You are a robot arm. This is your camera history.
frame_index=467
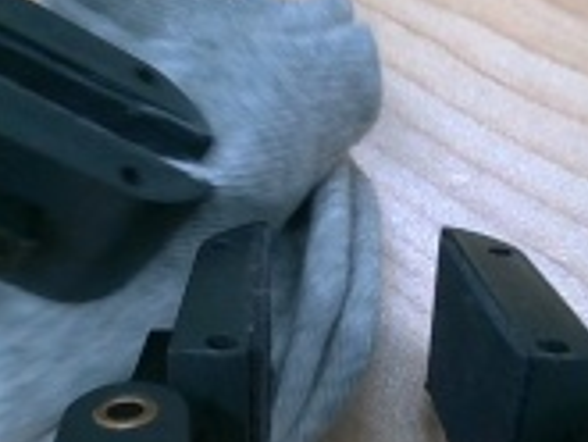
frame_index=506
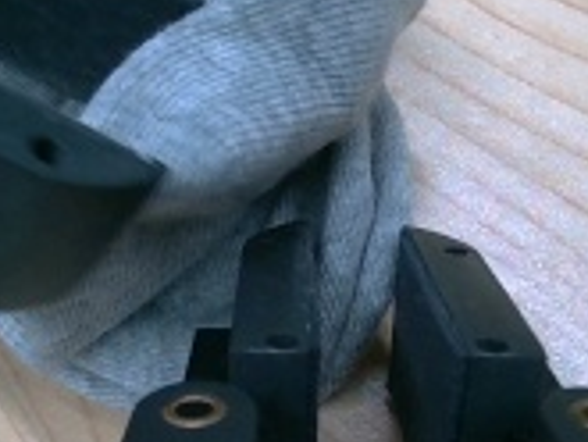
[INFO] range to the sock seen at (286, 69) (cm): 8.1
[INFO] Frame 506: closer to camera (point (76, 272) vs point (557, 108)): point (76, 272)
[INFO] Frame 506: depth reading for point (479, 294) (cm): 8.1
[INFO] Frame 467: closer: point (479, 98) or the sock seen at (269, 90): sock seen at (269, 90)
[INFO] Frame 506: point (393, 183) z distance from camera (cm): 10.6
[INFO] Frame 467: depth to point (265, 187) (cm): 10.0
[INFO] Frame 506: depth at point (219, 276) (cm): 9.9
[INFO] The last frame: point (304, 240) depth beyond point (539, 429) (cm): 2.6
